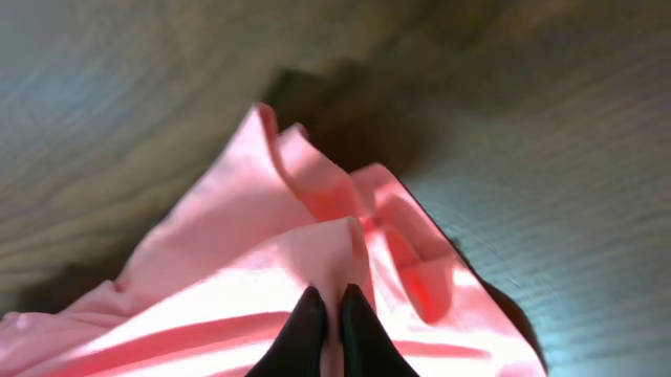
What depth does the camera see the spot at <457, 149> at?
I'd estimate 0.148 m.
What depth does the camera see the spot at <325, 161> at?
I'd estimate 0.166 m.
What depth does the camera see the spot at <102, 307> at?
I'd estimate 0.238 m.
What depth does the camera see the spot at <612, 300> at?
I'd estimate 0.143 m.
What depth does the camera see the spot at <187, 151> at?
I'd estimate 0.199 m.
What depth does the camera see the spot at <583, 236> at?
I'd estimate 0.141 m.
